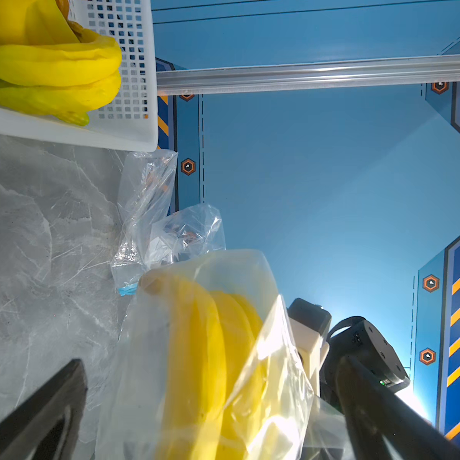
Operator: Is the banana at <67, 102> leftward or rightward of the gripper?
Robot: left
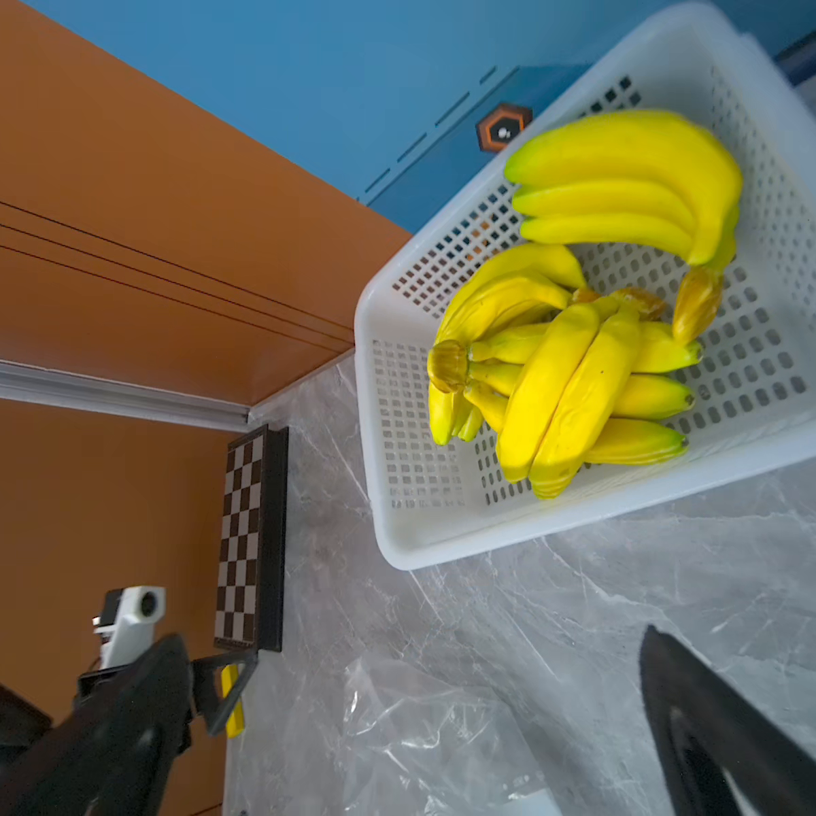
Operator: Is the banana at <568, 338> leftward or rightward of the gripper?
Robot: right
